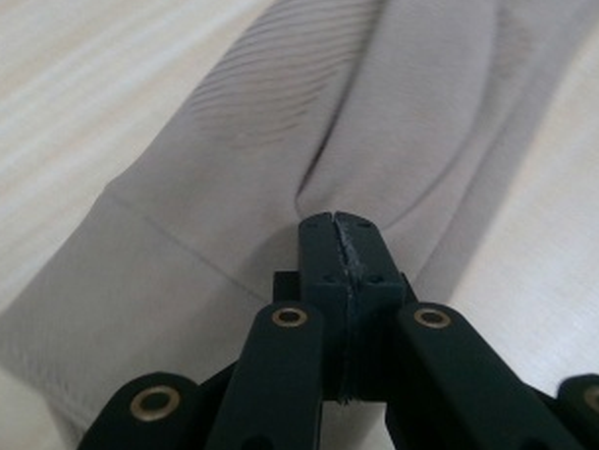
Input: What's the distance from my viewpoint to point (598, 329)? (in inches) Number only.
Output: 4.5
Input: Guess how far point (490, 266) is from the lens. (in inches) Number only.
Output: 4.7
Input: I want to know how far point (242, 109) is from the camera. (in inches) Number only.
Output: 4.7
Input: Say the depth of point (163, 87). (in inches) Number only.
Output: 5.3
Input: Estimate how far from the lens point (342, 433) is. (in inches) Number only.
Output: 3.5
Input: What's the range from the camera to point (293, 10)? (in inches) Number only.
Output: 5.2
